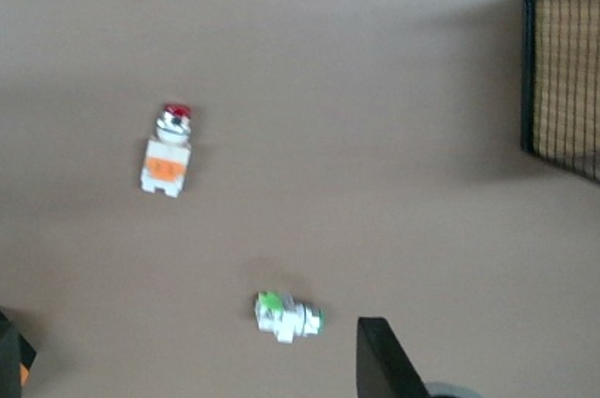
Left or right: which way must the jaws travel to line up with the button located at column 170, row 154? Left
If we only count the gripper's forward direction, how far is the button located at column 170, row 154 from the fingertips (cm)? Say it as you would aloud. Thirty-five centimetres
